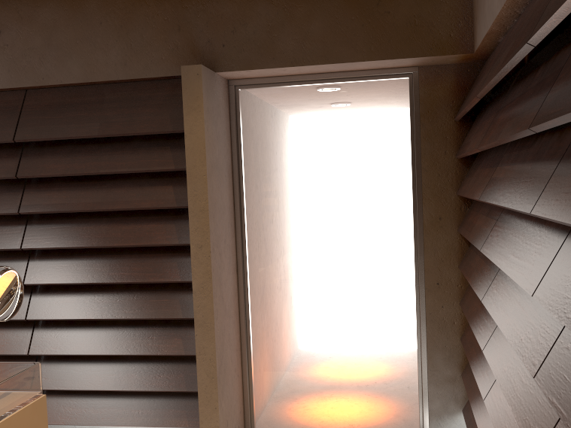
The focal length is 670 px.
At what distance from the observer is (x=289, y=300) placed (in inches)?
144

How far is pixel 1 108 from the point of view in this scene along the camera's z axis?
360cm

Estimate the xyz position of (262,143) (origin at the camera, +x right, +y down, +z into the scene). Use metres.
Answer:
(-0.12, -0.38, 3.63)

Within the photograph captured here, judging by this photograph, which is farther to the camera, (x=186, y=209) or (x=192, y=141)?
(x=186, y=209)

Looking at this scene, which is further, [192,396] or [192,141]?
[192,396]

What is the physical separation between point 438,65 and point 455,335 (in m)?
1.40

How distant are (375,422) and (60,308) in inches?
70.7

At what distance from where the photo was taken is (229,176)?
3.57 meters

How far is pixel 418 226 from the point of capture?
3488 millimetres

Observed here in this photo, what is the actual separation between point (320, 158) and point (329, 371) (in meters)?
1.16

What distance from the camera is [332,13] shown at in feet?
10.7

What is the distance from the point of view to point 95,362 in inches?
140

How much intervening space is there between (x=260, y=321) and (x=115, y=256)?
86 cm

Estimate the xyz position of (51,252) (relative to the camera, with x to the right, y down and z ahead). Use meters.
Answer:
(-1.26, 0.21, 3.58)

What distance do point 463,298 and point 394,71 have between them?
1.22 metres

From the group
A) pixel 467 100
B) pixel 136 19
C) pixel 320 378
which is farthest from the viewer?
pixel 320 378

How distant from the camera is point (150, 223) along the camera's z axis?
3.45 meters

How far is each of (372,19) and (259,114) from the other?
795 mm

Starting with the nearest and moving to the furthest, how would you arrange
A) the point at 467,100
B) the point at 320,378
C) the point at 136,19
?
1. the point at 467,100
2. the point at 136,19
3. the point at 320,378

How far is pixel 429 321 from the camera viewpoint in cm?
350

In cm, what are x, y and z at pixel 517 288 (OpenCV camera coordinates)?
(72, 23, 208)

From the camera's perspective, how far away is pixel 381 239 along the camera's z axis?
355 centimetres

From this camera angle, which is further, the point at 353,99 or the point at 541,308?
the point at 353,99
